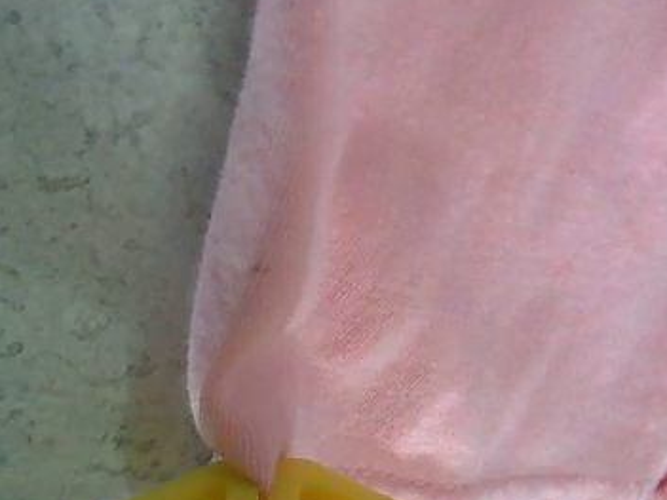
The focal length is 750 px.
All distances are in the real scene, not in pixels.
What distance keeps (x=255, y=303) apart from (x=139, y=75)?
30mm

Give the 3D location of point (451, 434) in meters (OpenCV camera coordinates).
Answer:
(0.017, 0.028, 0.115)

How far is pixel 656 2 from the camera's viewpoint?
0.102 m

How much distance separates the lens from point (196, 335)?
8.8 cm

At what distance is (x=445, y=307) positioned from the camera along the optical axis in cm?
10.5

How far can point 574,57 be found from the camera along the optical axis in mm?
98

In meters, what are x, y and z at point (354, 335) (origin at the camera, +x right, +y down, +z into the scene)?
(0.002, 0.011, 0.098)

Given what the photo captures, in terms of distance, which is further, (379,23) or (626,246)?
(626,246)

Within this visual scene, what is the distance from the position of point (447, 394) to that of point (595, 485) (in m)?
0.048

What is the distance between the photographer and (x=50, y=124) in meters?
0.070

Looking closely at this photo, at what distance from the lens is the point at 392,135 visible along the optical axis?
89 millimetres

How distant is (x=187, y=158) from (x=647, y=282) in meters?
0.083

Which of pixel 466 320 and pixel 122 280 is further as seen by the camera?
pixel 466 320

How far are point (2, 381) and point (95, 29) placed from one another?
39 mm

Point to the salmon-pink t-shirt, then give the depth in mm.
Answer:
(546, 147), 103 mm

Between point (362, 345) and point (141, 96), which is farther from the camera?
point (362, 345)

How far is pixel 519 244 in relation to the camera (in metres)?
0.108

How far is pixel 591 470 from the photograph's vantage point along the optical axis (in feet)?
0.459
